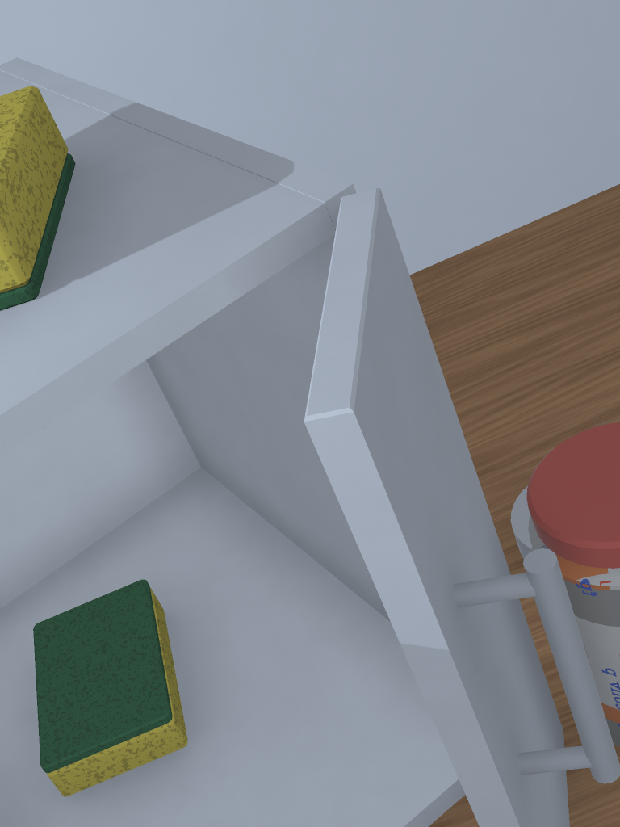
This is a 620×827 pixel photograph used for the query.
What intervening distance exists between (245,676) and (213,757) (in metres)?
0.052

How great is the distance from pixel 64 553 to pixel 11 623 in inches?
2.21

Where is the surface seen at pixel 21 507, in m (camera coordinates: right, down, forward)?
(-0.179, 0.058, 0.773)

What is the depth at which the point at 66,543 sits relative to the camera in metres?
0.800

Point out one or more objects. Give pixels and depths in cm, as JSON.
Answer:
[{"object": "sponge", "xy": [106, 689], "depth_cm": 66.3}]

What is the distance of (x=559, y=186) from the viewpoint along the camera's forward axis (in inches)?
44.73

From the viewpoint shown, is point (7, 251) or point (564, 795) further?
point (564, 795)

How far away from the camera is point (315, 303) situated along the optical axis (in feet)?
1.596

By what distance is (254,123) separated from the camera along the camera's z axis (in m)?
1.036

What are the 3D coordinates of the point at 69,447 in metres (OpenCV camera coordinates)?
(-0.149, 0.021, 0.776)

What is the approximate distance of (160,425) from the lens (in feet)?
2.648

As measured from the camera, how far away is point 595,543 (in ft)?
1.611

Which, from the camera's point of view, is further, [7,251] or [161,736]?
[161,736]

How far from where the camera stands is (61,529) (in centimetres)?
79.5

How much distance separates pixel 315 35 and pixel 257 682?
0.565 m

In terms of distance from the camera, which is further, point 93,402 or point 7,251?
point 93,402

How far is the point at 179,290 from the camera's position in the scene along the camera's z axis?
0.410 metres

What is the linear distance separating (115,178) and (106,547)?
357 millimetres
